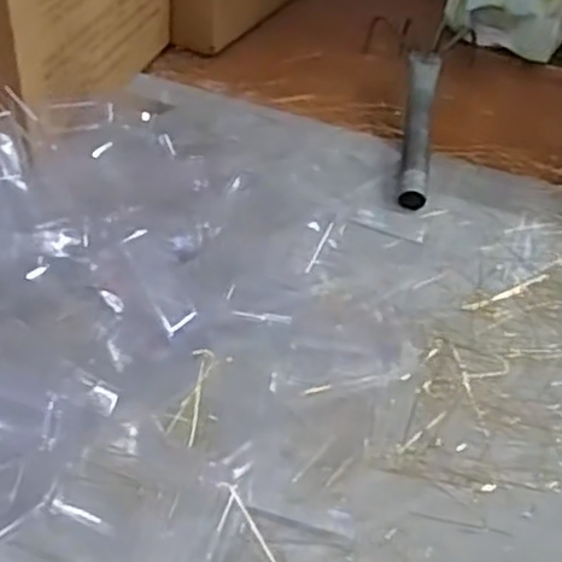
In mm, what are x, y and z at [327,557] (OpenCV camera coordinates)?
(25, 150, 462)

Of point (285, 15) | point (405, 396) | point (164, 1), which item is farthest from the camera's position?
point (285, 15)

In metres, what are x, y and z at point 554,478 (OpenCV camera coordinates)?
(0.166, 0.119, 0.514)

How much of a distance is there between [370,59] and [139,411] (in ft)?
1.851

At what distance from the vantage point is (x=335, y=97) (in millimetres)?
867

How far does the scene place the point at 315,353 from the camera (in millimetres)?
558

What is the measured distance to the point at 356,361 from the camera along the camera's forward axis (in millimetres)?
559

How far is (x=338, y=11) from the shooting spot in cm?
100.8

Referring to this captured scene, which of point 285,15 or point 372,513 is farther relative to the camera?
point 285,15

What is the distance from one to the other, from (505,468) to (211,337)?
20.1 cm

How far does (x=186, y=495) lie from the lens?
0.480m

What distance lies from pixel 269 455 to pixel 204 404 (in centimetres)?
5.0

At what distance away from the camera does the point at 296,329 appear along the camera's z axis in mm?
567

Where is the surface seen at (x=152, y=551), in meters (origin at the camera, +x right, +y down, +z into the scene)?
(-0.070, 0.146, 0.458)

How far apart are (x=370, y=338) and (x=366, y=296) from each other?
0.041 metres

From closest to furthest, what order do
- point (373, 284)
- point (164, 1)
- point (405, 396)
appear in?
1. point (405, 396)
2. point (373, 284)
3. point (164, 1)

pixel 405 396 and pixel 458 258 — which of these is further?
pixel 458 258

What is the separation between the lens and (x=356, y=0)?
3.420ft

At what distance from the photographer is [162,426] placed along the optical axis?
0.504 metres

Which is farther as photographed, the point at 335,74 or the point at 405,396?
the point at 335,74

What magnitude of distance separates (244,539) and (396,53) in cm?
62.7

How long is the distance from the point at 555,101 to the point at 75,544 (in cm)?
68.8

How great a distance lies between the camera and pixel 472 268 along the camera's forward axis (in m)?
0.650
